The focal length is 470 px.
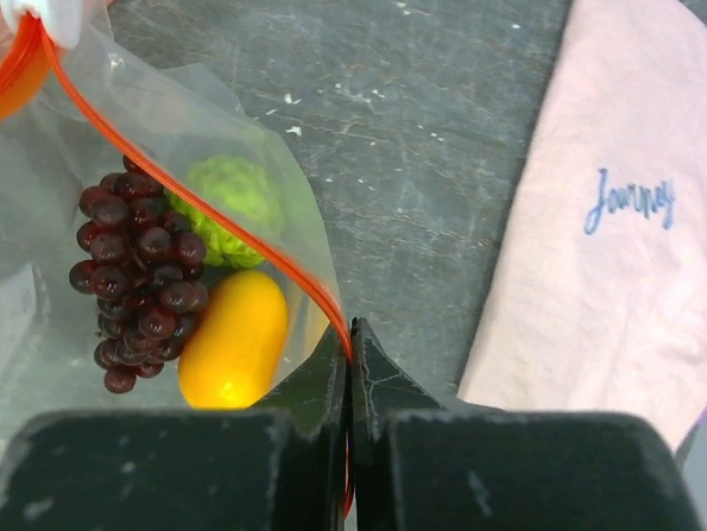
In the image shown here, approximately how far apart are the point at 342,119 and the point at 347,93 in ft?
0.072

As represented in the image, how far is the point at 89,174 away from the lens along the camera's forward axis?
0.322 m

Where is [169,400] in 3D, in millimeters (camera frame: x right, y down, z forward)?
(-135, 99, 337)

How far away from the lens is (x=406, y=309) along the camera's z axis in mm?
387

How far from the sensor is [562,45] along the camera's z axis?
16.38 inches

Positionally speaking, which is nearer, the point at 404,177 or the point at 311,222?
the point at 311,222

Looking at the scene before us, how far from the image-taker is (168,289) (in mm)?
231

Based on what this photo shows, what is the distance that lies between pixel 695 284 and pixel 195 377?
1.531 ft

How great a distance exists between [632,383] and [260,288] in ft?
1.223

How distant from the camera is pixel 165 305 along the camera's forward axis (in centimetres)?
23.0

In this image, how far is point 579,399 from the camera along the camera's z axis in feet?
1.333

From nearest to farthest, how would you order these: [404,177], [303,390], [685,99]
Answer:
[303,390] → [404,177] → [685,99]

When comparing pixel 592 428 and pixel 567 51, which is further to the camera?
pixel 567 51

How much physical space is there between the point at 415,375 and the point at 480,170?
0.612 feet

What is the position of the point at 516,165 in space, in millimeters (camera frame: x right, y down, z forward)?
(146, -89, 416)

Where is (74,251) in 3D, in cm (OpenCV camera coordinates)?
(-19.4, -1.0, 32.1)

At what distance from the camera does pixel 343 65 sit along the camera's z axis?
0.374m

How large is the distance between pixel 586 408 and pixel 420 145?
27.8 cm

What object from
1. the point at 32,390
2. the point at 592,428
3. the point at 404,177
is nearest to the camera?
the point at 592,428

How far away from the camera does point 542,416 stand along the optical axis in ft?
0.112

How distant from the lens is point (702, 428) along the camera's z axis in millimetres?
475

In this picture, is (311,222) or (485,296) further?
(485,296)

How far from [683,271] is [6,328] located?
56.8 cm
